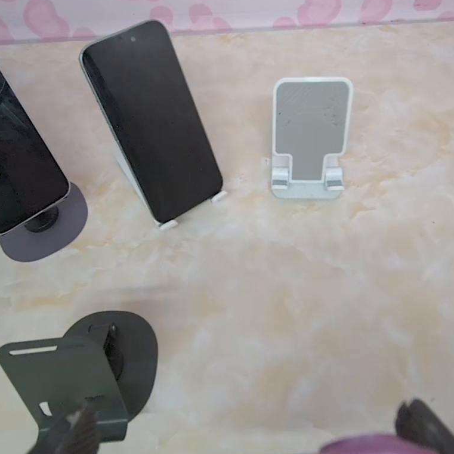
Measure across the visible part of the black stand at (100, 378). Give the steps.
True size ≈ 9.7 cm
Edge pixels: (26, 405), (156, 358)
Size in the image = √((156 − 26)² + (405 − 358)²) = 138 px
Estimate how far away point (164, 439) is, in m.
0.279
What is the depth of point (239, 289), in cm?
33.8
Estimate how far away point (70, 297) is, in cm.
34.1
